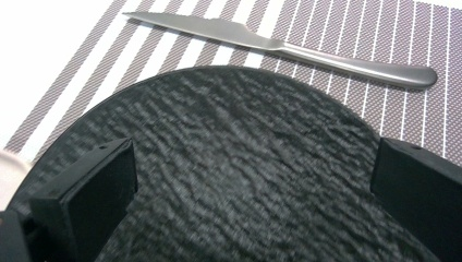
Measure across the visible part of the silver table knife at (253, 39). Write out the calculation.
Actual size ≈ 22.4 cm
Opposite edges: (134, 12), (435, 82)
Size in pixels = sqrt((435 - 134)^2 + (82 - 12)^2) = 309 px
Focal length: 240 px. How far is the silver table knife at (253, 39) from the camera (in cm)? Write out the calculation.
Distance from the camera = focal length * actual size / size in pixels = 240 * 22.4 / 309 = 17.4 cm
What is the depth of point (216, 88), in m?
0.141
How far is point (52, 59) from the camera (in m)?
0.176
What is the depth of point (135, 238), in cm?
11.9
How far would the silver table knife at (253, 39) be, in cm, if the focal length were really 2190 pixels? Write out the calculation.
Distance from the camera = focal length * actual size / size in pixels = 2190 * 22.4 / 309 = 158.8 cm
